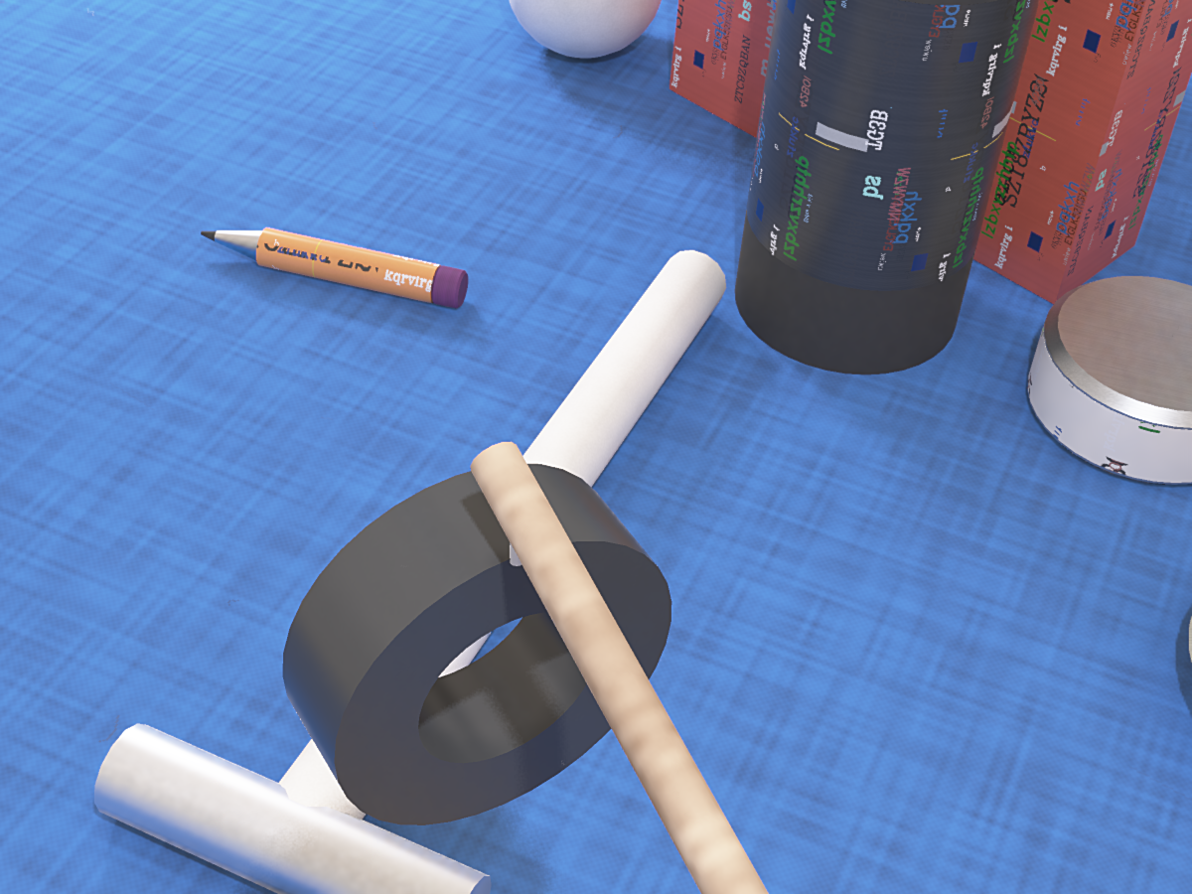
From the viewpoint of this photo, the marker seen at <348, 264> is six hundred eighty-eight millimetres away.
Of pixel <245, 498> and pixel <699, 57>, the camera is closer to pixel <245, 498>.
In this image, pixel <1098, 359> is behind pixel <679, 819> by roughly four hundred nine millimetres.
